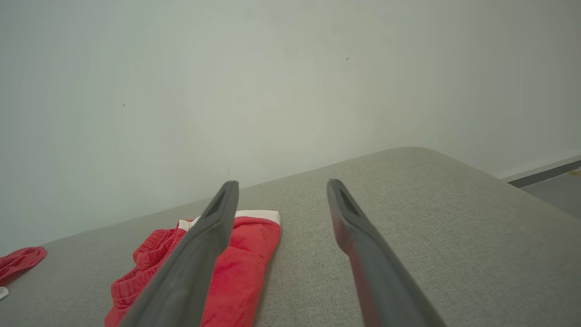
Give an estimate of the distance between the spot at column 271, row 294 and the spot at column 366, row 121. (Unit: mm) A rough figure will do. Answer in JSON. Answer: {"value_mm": 522}
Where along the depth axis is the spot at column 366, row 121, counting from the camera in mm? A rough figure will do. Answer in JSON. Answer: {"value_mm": 605}
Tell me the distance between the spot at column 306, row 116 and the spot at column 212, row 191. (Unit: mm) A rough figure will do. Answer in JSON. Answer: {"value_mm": 347}
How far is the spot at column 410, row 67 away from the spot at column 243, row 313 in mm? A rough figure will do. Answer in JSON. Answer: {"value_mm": 651}
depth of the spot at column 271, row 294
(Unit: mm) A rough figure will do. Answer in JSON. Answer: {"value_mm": 228}
